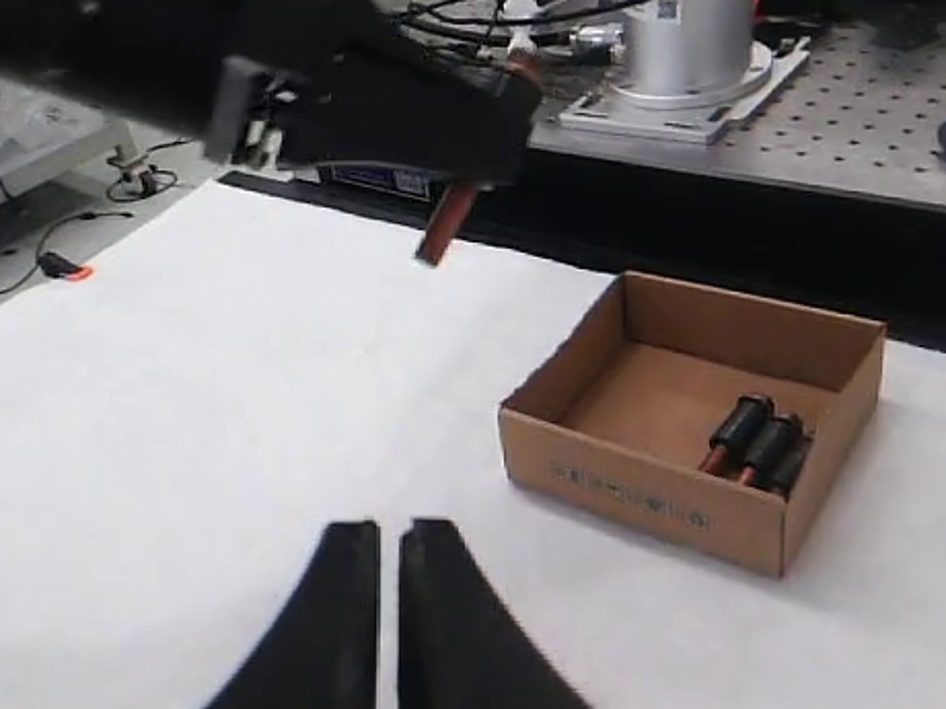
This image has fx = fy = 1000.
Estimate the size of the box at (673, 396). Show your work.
Actual size: about 15.3 cm
Edge pixels: (554, 355), (845, 457)
Size in the image = sqrt((845 - 554)^2 + (457 - 355)^2) = 308 px
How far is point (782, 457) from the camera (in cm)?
50.6
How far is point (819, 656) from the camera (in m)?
0.427
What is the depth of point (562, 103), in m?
0.807
